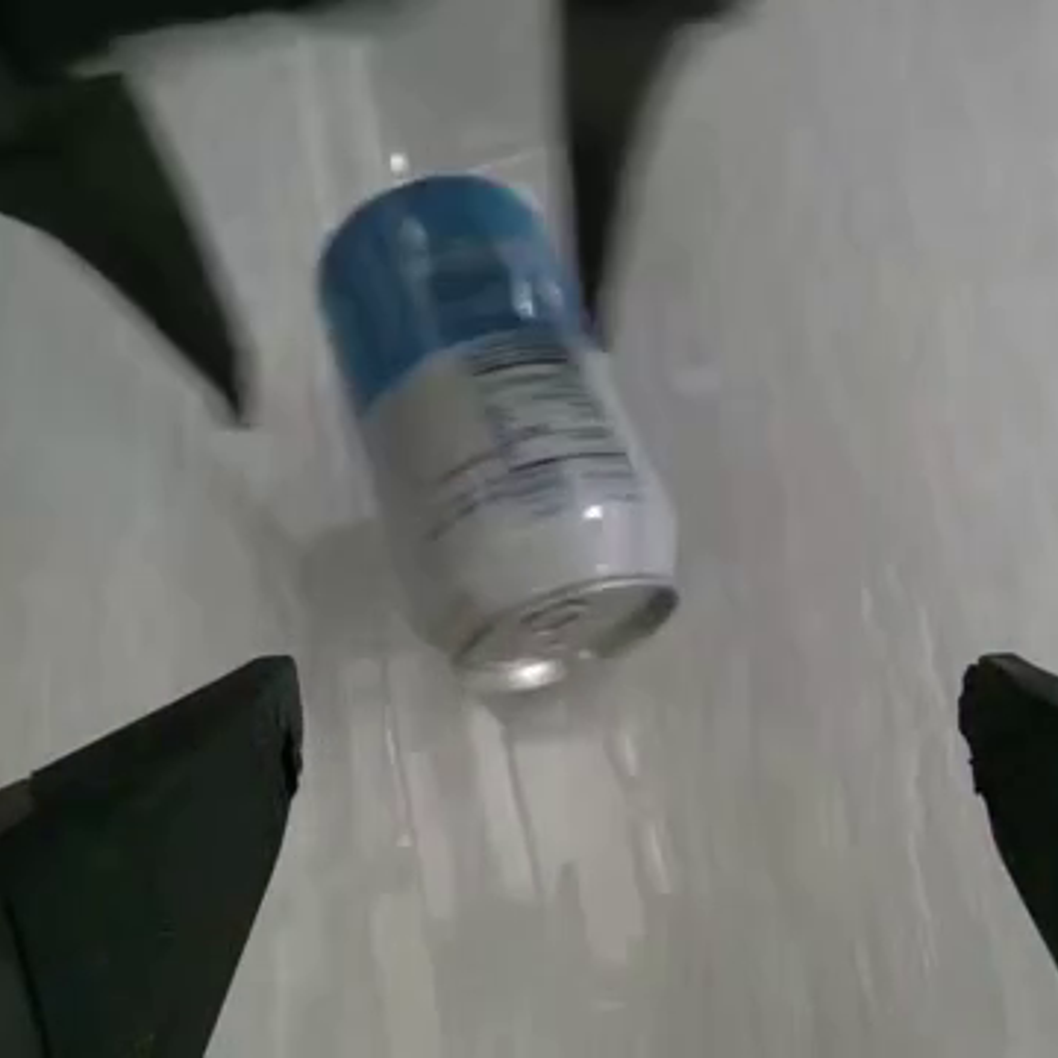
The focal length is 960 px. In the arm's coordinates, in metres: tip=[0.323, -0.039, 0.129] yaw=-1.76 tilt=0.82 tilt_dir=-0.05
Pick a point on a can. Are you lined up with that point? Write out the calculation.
Can: at (527, 515)
Spot straight below the gripper: (667, 861)
Offset right in the picture ~ -0.023 m
Offset up in the picture ~ 0.056 m
Picture right, in the arm's axes = (cos(yaw), sin(yaw)) = (cos(-1.76), sin(-1.76)) = (-0.188, -0.982)
Picture up, in the arm's axes = (-sin(yaw), cos(yaw)) = (0.982, -0.188)
Move = offset right * picture right + offset up * picture up = -0.023 * (-0.188, -0.982) + 0.056 * (0.982, -0.188) = (0.059, 0.012) m
Goal = tip + move = (0.323, -0.039) + (0.059, 0.012) = (0.382, -0.027) m
Length of the move = sqrt(0.059**2 + 0.012**2) = 0.060 m
Lined up (within 0.02 m)? 0.060 >= 0.02, so no
